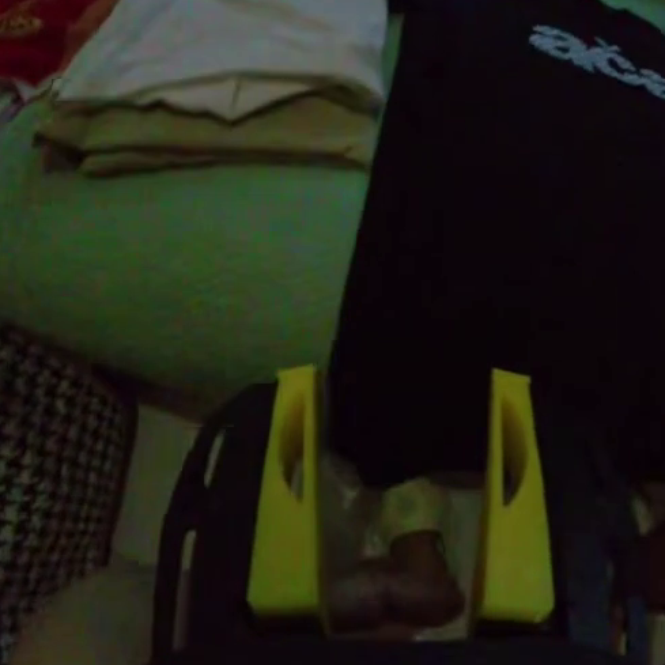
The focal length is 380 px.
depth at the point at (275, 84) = 39.0 cm
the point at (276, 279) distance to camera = 40.0 cm
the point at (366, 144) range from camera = 41.3 cm
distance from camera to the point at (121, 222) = 41.2 cm
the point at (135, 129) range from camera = 39.9 cm
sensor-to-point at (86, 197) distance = 41.9 cm
